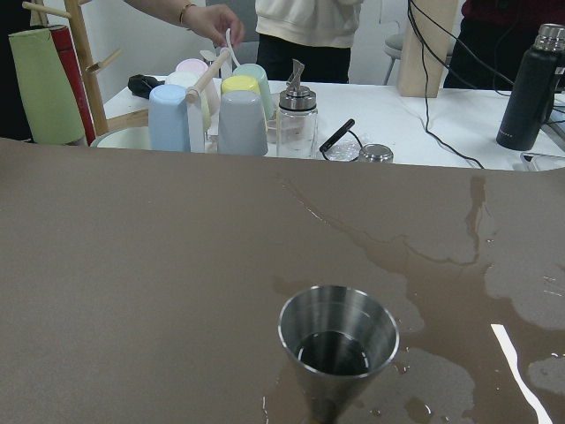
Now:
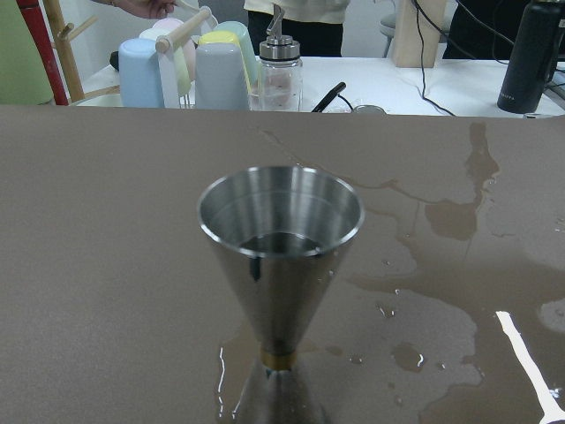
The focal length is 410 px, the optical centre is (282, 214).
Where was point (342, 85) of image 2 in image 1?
[352, 121]
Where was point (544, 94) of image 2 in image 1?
[541, 130]
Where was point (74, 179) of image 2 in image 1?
[119, 229]
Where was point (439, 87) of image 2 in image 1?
[441, 120]
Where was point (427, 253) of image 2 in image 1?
[433, 311]
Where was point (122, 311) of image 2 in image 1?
[177, 363]
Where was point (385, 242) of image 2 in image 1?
[397, 300]
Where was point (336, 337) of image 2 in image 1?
hidden
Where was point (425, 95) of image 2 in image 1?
[428, 129]
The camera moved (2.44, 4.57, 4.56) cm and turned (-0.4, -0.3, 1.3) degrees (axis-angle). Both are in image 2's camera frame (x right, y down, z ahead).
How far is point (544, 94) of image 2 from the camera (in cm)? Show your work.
In image 1: (541, 130)
Lens distortion: small
Corrected for the turn = (541, 130) rotated by (0.4, 0.3, -1.3) degrees = (542, 121)
Parallax in y = 121 − 94 = 27 px
Pixels from centre = 121 − 214 = -93 px
Depth = (focal length × move down − pixels from centre × move ahead) / parallax = (410 × 4.57 − (-93) × 4.56) / 27 = (1873.7 − (-424.08)) / 27 = 2297.78 / 27 = 85.1 cm
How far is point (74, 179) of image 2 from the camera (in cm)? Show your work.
In image 1: (119, 229)
Lens distortion: small
Corrected for the turn = (119, 229) rotated by (0.4, 0.3, -1.3) degrees = (122, 230)
Parallax in y = 230 − 179 = 51 px
Pixels from centre = 230 − 214 = 16 px
Depth = (focal length × move down − pixels from centre × move ahead) / parallax = (410 × 4.57 − 16 × 4.56) / 51 = (1873.7 − 72.96) / 51 = 1800.74 / 51 = 35.3 cm
